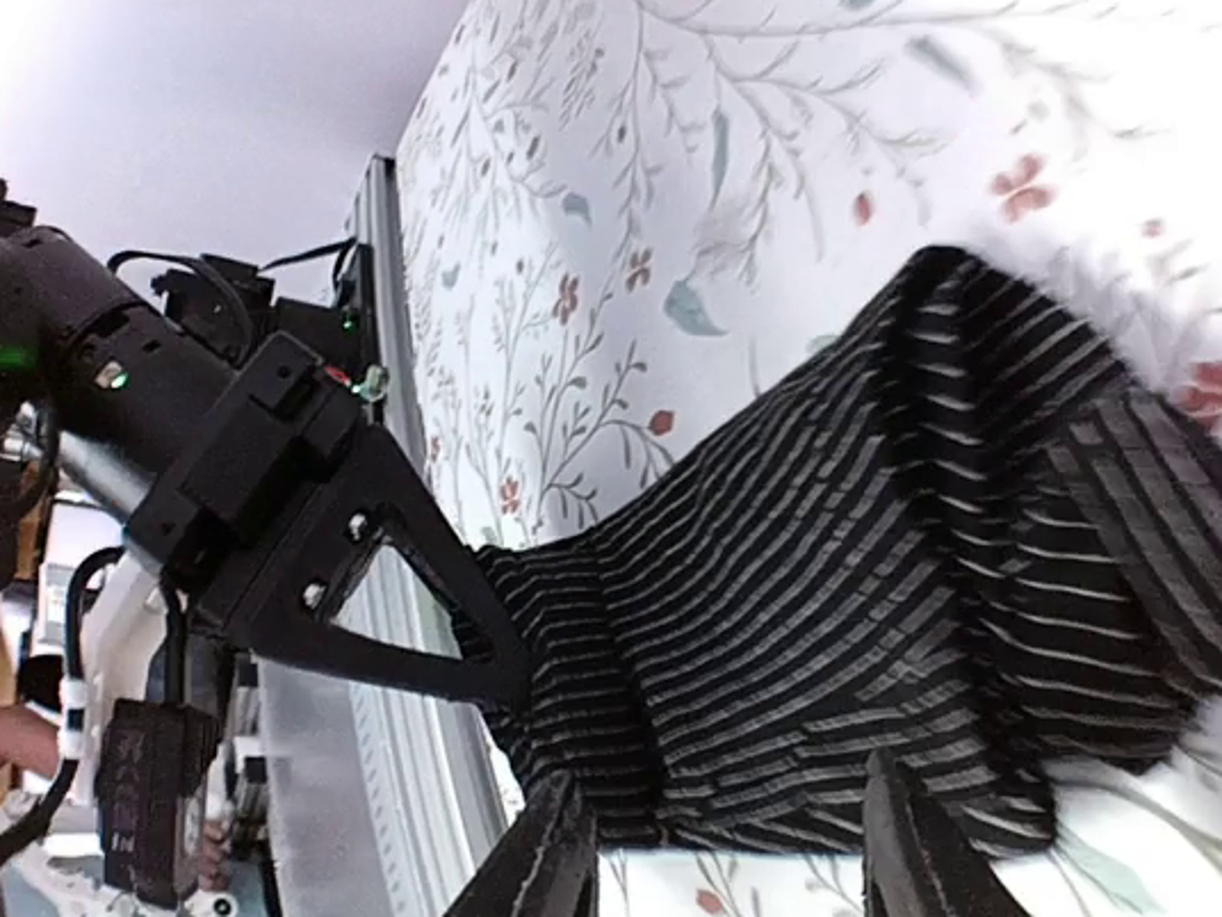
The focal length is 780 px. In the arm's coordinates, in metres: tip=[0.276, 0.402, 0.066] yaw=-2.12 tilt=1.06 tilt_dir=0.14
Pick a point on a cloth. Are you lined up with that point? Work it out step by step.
Cloth: pixel (958, 555)
Spot straight below the gripper: (970, 740)
Gap right in the image ≈ 0.012 m
Gap up in the image ≈ 0.033 m
Image right, in the arm's axes = (cos(yaw), sin(yaw)) = (cos(-2.12), sin(-2.12)) = (-0.522, -0.853)
Image up, in the arm's axes = (-sin(yaw), cos(yaw)) = (0.853, -0.522)
Move = gap right × image right + gap up × image up = 0.012 × (-0.522, -0.853) + 0.033 × (0.853, -0.522) = (0.022, -0.027) m
Target = tip + move = (0.276, 0.402) + (0.022, -0.027) = (0.298, 0.375) m
Distance to move = √(0.022² + (-0.027)²) = 0.035 m
Lined up (within 0.02 m)? 0.035 ≥ 0.02, so no
